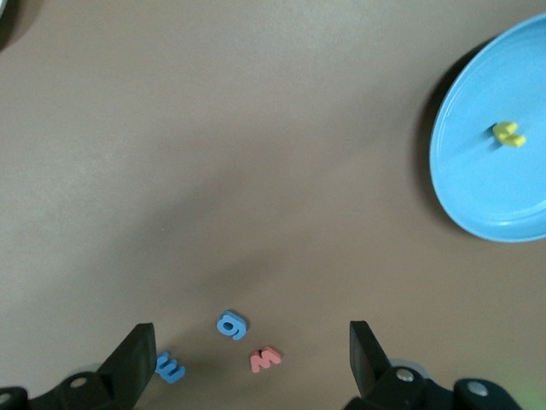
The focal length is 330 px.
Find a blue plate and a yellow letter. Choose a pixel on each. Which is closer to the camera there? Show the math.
Blue plate: at (485, 189), depth ~ 31.9 cm
Yellow letter: at (509, 134), depth ~ 28.5 cm
Compare the depths: 28.5 < 31.9
Answer: yellow letter
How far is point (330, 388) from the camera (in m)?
0.40
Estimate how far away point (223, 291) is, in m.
0.35
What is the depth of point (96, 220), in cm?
31.6
